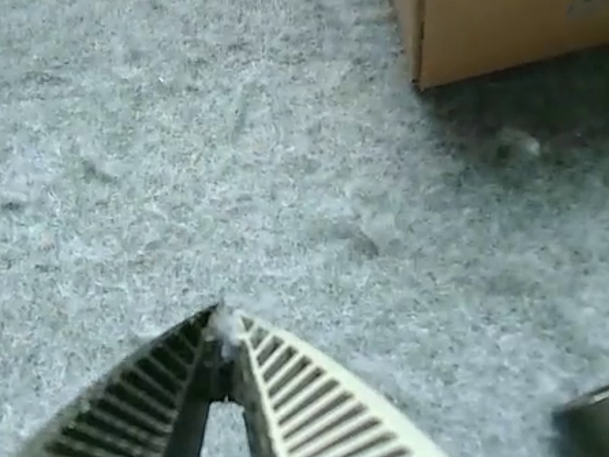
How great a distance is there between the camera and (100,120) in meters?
0.19

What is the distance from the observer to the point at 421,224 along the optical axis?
0.16m

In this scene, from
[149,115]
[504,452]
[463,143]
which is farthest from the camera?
[149,115]

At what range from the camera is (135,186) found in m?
0.18

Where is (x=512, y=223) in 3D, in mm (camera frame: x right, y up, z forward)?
(50, 1, 154)

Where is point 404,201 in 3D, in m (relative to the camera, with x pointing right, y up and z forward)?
(0.026, 0.007, 0.161)

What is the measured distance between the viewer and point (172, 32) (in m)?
0.19

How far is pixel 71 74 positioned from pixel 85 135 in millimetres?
24

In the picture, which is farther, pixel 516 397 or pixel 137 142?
pixel 137 142

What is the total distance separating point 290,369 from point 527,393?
0.06 metres

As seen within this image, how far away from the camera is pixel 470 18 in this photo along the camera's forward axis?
137 millimetres

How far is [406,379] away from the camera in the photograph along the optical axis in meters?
0.15

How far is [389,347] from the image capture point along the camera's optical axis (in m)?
0.15

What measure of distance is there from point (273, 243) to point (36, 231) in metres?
0.07

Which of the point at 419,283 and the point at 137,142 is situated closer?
the point at 419,283

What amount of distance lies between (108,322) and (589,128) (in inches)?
5.27

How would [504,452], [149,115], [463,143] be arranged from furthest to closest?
[149,115] → [463,143] → [504,452]

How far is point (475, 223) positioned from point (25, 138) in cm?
13.8

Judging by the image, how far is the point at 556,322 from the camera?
146mm

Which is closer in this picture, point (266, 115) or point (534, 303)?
point (534, 303)

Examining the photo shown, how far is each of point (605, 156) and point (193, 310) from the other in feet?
0.36

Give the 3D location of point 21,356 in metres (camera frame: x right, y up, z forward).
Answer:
(-0.080, -0.036, 0.169)

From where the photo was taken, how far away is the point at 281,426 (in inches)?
3.75
